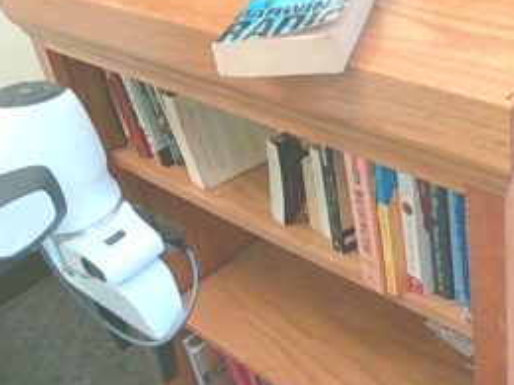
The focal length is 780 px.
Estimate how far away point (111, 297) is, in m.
0.78
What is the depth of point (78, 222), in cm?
71.6
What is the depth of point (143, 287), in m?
0.72
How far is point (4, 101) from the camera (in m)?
0.66
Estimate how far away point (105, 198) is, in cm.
72.9
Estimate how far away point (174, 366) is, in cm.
83.4
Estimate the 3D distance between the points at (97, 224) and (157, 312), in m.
0.10
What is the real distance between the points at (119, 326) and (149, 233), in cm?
19.7
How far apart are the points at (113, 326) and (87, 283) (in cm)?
8.8
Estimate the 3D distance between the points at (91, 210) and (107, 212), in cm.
1.6
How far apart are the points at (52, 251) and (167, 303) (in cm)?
12.0
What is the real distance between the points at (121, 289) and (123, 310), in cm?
6.3
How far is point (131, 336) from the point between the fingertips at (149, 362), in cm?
4.3
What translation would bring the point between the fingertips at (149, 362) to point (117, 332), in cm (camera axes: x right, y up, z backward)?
-3.8, 3.2, -0.9
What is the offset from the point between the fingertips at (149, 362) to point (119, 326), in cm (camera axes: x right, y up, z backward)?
-3.5, 3.8, -0.8
